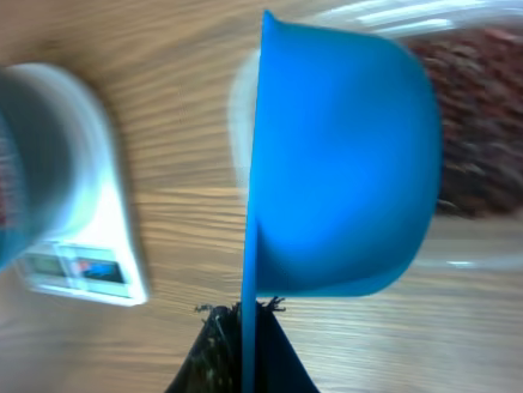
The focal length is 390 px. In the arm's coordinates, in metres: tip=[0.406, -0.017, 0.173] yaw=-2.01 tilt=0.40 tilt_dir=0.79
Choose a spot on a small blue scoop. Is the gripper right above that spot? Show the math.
Small blue scoop: at (346, 174)
Going straight down, the gripper lands at: (356, 164)
Gap right in the picture ≈ 0.017 m, ignoring height (the point only appears left of the landing spot because of the viewpoint)
Gap up in the picture ≈ 0.034 m, ignoring height (the point only appears below the landing spot because of the viewpoint)
Picture right, in the arm's axes = (cos(yaw), sin(yaw)) = (cos(-2.01), sin(-2.01)) = (-0.425, -0.905)
Picture up, in the arm's axes = (-sin(yaw), cos(yaw)) = (0.905, -0.425)
Move = gap right * picture right + gap up * picture up = 0.017 * (-0.425, -0.905) + 0.034 * (0.905, -0.425) = (0.024, -0.030) m
Target = tip + move = (0.406, -0.017) + (0.024, -0.030) = (0.430, -0.047) m
Distance to move = sqrt(0.024^2 + (-0.030)^2) = 0.038 m
Lined up (within 0.02 m)? 0.038 >= 0.02, so no
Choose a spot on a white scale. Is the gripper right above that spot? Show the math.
White scale: at (83, 264)
Going straight down, the gripper lands at: (356, 164)
Gap right in the picture ≈ -0.240 m
Gap up in the picture ≈ -0.116 m
Picture right, in the arm's axes = (cos(yaw), sin(yaw)) = (cos(-2.01), sin(-2.01)) = (-0.425, -0.905)
Picture up, in the arm's axes = (-sin(yaw), cos(yaw)) = (0.905, -0.425)
Move = gap right * picture right + gap up * picture up = -0.240 * (-0.425, -0.905) + (-0.116) * (0.905, -0.425) = (-0.003, 0.267) m
Target = tip + move = (0.406, -0.017) + (-0.003, 0.267) = (0.403, 0.250) m
Distance to move = sqrt((-0.003)^2 + 0.267^2) = 0.267 m
Lined up (within 0.02 m)? 0.267 >= 0.02, so no
